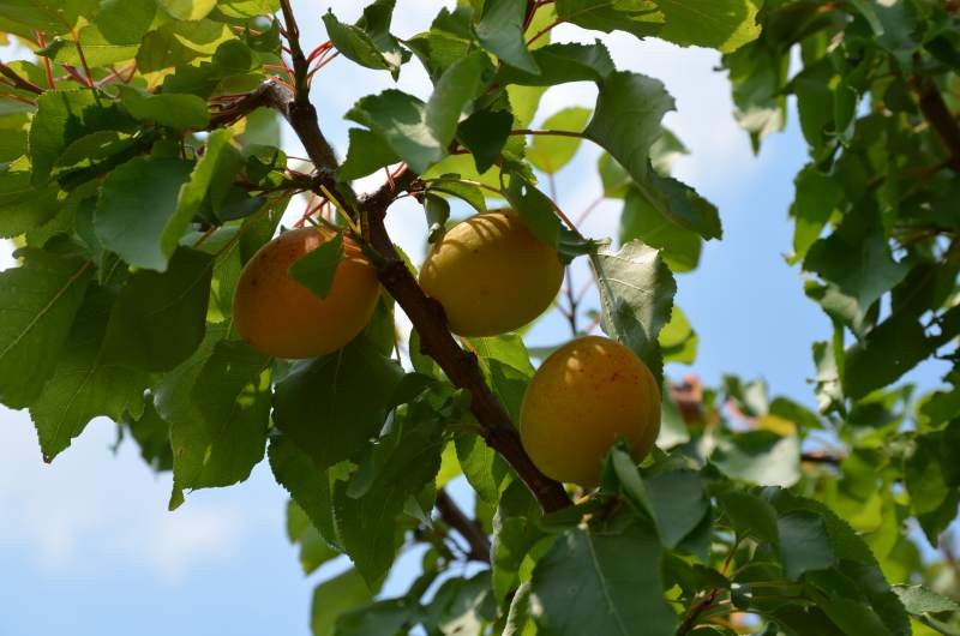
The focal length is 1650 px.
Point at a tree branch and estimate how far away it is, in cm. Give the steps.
Location: (451, 349)
Edges: (363, 198), (547, 510)
Span in pixels = √((547 − 363)² + (510 − 198)²) = 362 px
Physical span ≈ 10.9 cm
Depth = focal length × physical span ÷ span in pixels = 1650 × 10.9 ÷ 362 = 49.7 cm
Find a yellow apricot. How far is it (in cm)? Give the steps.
Location: (588, 408)
Edges: (535, 463), (637, 358)
Span in pixels = √((637 − 535)² + (463 − 358)²) = 146 px
Physical span ≈ 4.2 cm
Depth = focal length × physical span ÷ span in pixels = 1650 × 4.2 ÷ 146 = 47.5 cm
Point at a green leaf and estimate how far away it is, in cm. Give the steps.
Location: (389, 487)
Edges: (353, 562), (427, 394)
Span in pixels = √((427 − 353)² + (562 − 394)²) = 184 px
Physical span ≈ 5.6 cm
Depth = focal length × physical span ÷ span in pixels = 1650 × 5.6 ÷ 184 = 50.2 cm
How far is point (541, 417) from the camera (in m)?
0.47
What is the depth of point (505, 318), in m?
0.50
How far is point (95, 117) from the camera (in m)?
0.48
